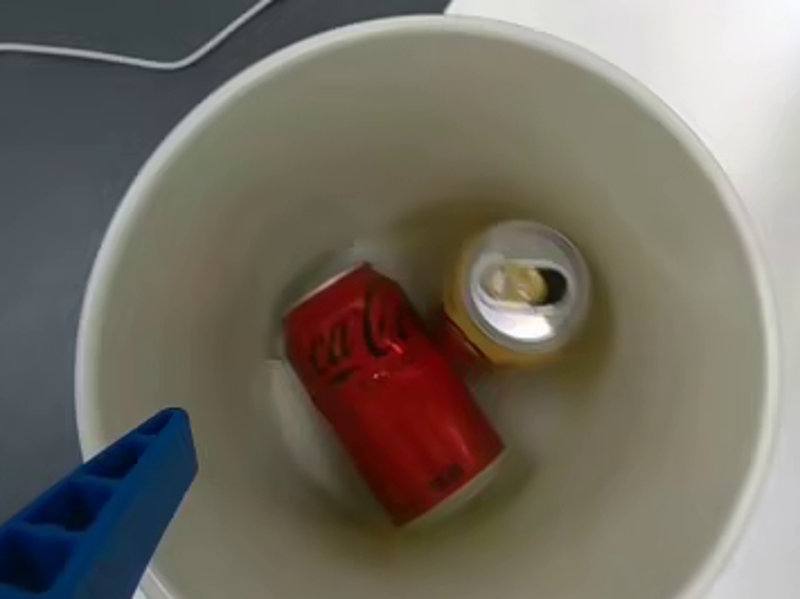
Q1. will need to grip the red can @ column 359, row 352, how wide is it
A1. Somewhere near 5.9 cm.

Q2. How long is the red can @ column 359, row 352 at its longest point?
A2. 11.5 cm.

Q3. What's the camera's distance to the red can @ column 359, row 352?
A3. Close to 39.9 cm.

